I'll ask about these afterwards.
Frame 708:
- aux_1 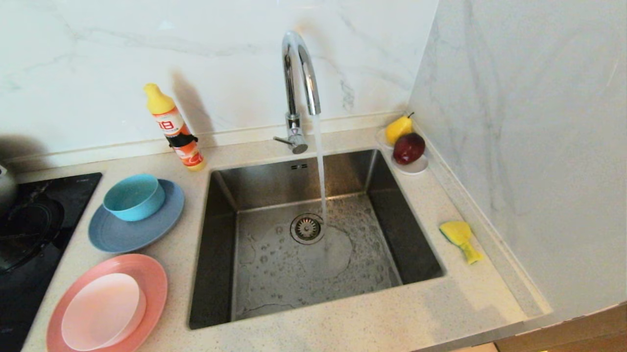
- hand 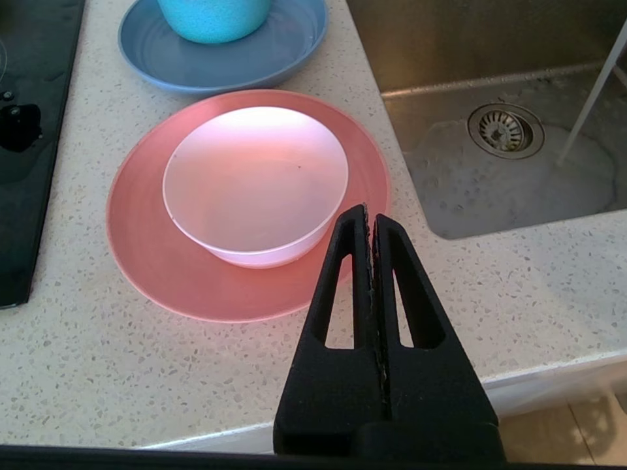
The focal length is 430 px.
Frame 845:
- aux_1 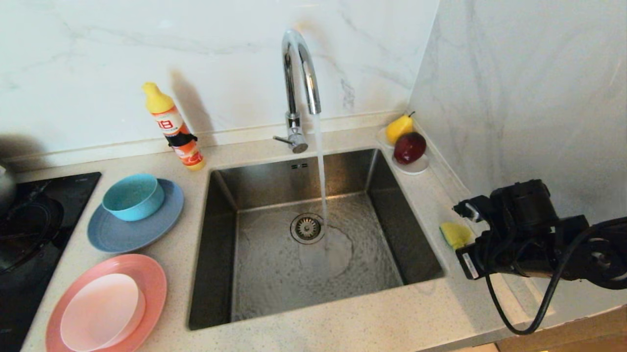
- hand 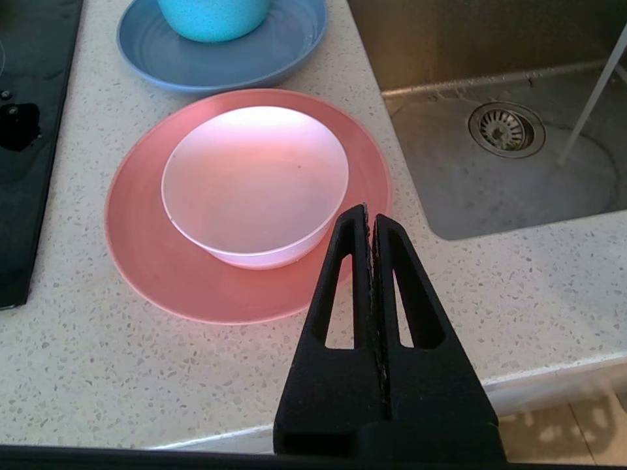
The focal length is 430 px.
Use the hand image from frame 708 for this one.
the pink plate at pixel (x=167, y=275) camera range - 290mm.
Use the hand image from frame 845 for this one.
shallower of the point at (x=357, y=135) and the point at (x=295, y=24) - The point at (x=357, y=135).
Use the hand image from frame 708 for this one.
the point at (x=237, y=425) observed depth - 259mm.
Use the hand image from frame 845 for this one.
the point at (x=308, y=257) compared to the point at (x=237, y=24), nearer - The point at (x=308, y=257).
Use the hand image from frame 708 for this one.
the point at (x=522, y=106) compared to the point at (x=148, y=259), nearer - The point at (x=148, y=259).
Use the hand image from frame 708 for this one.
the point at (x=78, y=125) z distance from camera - 389mm.
